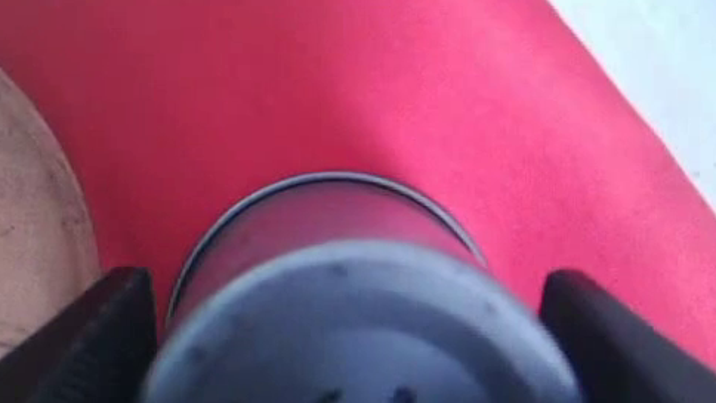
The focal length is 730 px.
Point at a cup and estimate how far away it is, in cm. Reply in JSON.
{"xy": [346, 356], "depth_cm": 8.6}
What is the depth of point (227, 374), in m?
0.086
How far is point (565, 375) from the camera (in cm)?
8.9
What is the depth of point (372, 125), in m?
0.166
